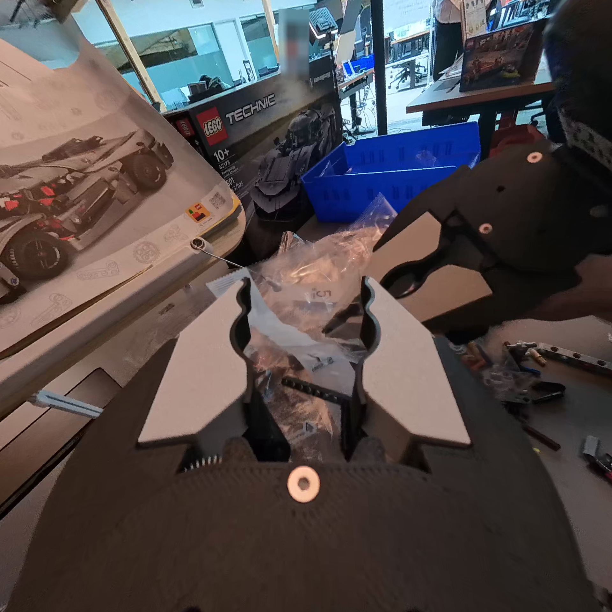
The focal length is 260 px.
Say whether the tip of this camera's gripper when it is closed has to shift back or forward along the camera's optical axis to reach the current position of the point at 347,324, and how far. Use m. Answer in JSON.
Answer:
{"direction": "forward", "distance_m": 0.019}

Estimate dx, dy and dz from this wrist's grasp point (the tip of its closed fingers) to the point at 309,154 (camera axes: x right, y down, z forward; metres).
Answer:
(0.007, -0.314, 0.405)

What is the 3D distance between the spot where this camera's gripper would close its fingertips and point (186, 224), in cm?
15.0

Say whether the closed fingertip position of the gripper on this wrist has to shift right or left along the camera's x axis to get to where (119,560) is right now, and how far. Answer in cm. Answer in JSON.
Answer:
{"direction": "left", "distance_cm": 3.0}

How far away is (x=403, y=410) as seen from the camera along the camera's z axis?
0.219 ft

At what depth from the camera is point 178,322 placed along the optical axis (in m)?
0.452

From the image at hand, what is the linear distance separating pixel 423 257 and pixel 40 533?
6.88 inches

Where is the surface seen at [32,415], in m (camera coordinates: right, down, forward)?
(-0.406, 0.163, 0.382)

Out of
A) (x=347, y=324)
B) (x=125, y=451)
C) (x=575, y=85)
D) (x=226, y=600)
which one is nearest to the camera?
(x=226, y=600)

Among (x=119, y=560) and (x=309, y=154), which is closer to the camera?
(x=119, y=560)

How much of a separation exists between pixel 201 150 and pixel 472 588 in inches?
18.54

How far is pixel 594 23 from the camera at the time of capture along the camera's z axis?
0.213ft

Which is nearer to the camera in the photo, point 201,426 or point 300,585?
point 300,585

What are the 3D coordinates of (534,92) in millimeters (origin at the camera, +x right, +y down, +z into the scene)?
(991, -926, 1116)

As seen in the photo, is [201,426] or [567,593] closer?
[567,593]

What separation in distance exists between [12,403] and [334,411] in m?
0.250

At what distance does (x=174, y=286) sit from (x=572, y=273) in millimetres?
270

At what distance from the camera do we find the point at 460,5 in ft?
4.424

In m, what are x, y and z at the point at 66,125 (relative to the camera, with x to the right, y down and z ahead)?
(-0.207, -0.156, 0.222)

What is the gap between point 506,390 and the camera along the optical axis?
9.36 inches

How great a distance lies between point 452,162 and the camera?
53.7 centimetres

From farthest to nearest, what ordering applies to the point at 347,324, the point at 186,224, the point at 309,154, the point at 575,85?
the point at 309,154 > the point at 186,224 > the point at 347,324 > the point at 575,85

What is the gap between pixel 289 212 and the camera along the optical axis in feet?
1.812

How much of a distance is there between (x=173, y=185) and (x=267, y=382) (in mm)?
224

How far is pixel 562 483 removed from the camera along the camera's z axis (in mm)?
190

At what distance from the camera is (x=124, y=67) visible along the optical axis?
196.15 inches

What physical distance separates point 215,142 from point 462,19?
1896 millimetres
